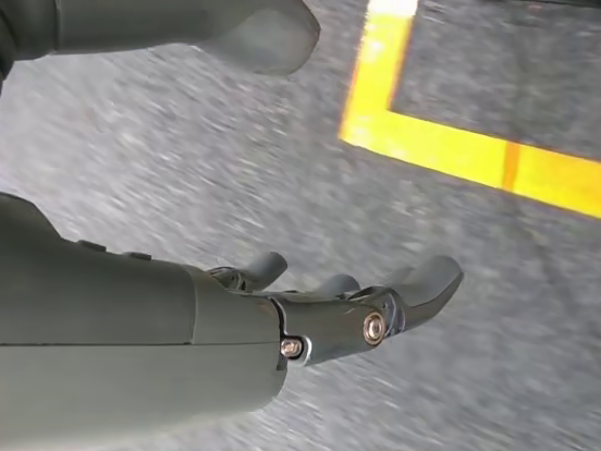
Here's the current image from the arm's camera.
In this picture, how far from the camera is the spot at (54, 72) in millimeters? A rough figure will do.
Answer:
Looks like 1198 millimeters.
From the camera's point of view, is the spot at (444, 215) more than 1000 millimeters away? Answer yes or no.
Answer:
No
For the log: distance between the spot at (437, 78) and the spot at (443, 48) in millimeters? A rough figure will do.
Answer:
The distance is about 42 millimeters.
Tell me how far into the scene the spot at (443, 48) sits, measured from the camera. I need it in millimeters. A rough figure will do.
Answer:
I'd estimate 647 millimeters.
